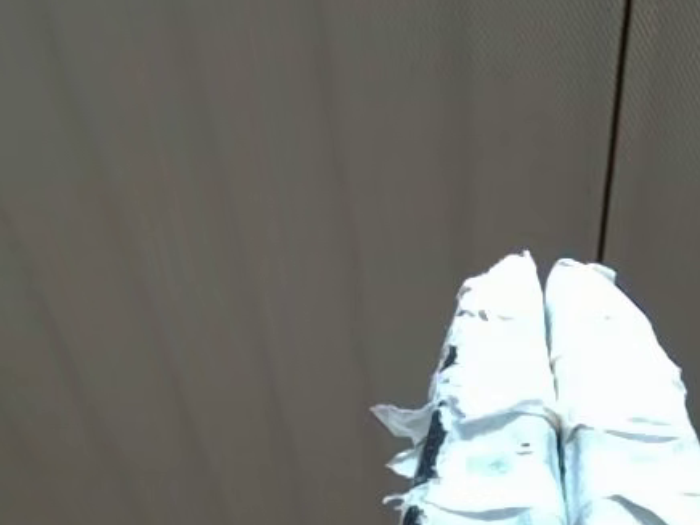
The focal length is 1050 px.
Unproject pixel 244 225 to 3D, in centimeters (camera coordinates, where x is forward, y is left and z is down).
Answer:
(41.5, 3.9, -1.3)

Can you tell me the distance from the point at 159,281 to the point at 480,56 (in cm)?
17.2

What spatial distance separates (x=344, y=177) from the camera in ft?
1.283

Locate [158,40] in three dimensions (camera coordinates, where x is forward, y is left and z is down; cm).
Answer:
(35.9, 6.1, -7.1)

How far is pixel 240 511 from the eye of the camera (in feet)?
1.872

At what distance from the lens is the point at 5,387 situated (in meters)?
0.511

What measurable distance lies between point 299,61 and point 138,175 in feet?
0.273

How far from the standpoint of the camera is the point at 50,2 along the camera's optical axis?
0.355m

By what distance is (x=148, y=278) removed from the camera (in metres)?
0.444

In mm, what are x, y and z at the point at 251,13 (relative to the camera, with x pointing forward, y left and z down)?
(347, 30, -78)

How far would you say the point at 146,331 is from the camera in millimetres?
468

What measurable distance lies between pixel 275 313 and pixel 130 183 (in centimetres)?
8.4

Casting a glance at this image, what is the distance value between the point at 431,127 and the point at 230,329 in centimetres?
14.3

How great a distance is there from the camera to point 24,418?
1.740 ft

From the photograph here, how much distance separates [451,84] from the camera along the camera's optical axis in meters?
0.356

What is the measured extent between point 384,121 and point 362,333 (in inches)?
4.52

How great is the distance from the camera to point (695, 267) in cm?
40.2

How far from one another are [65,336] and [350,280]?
0.137 m
